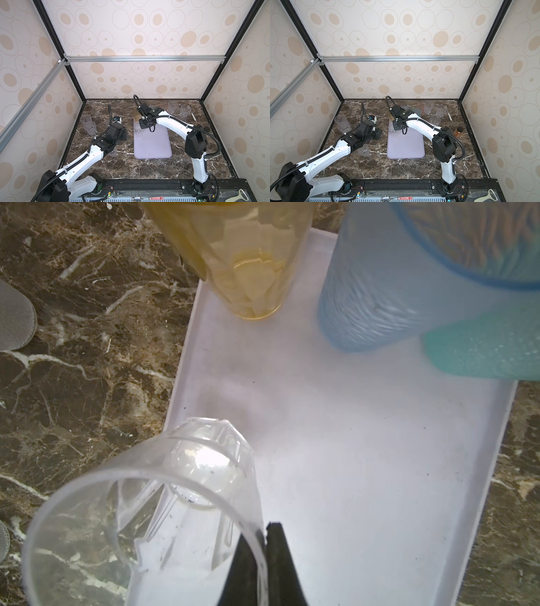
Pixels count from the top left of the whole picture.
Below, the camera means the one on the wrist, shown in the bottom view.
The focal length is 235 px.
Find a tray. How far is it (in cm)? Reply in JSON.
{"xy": [362, 450], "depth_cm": 20.4}
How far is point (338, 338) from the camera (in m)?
0.176
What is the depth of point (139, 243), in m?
0.213
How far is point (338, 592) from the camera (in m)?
0.208
